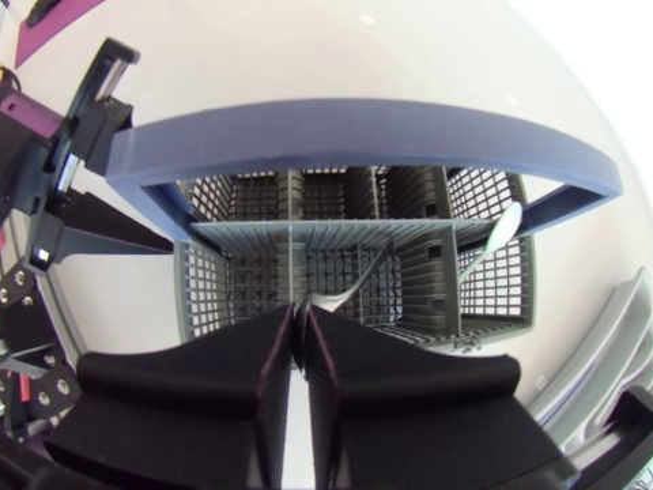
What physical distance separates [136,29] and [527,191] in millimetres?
590

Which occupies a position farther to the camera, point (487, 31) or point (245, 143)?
point (487, 31)

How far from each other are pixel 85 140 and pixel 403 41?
39.5 cm

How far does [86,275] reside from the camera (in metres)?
0.251

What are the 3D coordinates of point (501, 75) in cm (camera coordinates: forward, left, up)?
(35.8, -26.8, 24.7)

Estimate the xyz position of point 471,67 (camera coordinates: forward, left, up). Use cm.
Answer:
(35.2, -21.2, 24.7)

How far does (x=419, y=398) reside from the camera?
0.139 ft

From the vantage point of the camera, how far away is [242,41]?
319 mm

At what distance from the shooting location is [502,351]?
11.28 inches

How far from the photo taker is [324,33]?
334 millimetres

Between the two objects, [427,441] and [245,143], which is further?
[245,143]

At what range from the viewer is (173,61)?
0.305 meters

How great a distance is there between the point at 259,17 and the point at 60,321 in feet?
1.465

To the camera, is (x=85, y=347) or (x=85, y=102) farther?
(x=85, y=347)

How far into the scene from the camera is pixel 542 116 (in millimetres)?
355

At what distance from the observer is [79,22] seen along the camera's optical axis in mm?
308

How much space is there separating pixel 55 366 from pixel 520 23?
0.873 m

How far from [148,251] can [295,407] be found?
0.188m

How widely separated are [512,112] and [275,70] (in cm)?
32.2

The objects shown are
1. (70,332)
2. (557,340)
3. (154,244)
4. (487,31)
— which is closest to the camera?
(154,244)

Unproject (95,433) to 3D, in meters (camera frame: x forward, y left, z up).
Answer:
(0.030, 0.033, -0.029)

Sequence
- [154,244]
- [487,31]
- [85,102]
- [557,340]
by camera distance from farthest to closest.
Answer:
[487,31] → [557,340] → [154,244] → [85,102]

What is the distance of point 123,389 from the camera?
0.036 m
